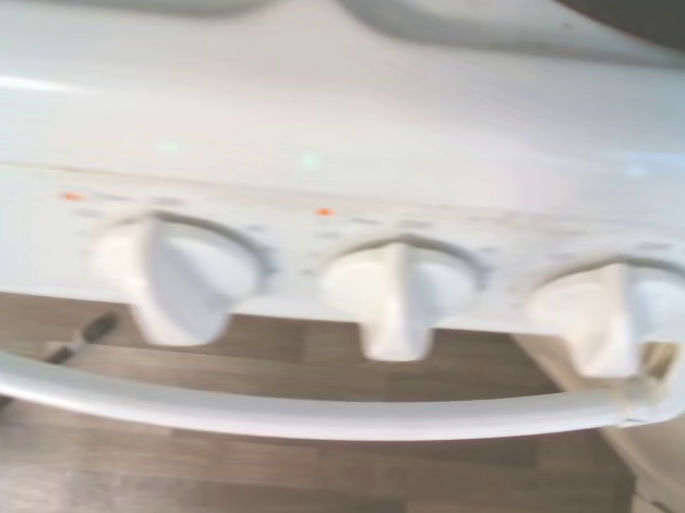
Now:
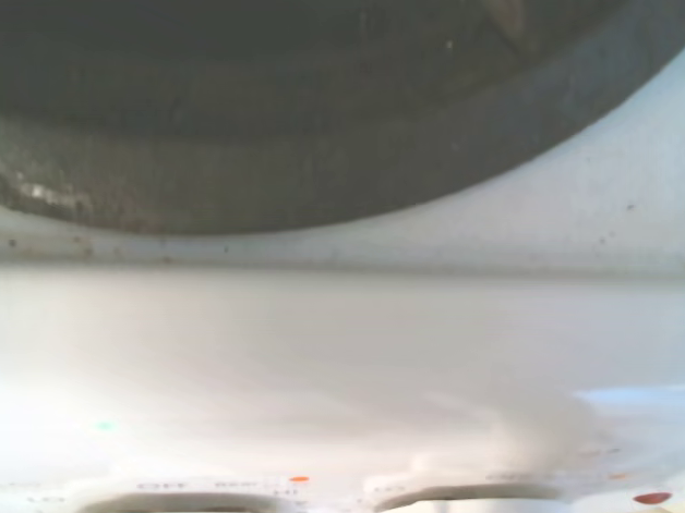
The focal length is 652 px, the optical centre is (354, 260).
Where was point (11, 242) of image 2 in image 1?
[636, 60]
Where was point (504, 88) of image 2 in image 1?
out of view
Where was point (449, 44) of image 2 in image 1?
out of view
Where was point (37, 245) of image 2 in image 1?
[651, 63]
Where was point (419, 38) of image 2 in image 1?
out of view
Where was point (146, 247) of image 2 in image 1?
out of view
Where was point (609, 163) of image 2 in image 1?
out of view
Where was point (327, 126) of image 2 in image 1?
out of view
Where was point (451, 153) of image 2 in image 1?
out of view
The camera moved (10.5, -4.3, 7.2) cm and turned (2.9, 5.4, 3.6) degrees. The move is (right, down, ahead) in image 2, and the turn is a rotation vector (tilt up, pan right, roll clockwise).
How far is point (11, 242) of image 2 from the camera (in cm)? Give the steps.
Match in image 1: (636, 60)
Lens distortion: small
With the camera's turn undone = (636, 60) rotated by (-2.9, -5.4, -3.6) degrees = (551, 87)
Disparity in x = 551 - 11 = 540 px
Pixels from centre = 551 - 354 = 197 px
Depth = (focal length * move right - pixels from centre * move ahead) / disparity = (652 * 10.5 - 197 * 7.2) / 540 = (6846 - 1418.4) / 540 = 5427.6 / 540 = 10.1 cm
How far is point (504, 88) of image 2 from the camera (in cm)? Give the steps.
Match in image 1: out of view, so can't triangulate
Estimated depth ≈ 11.0 cm
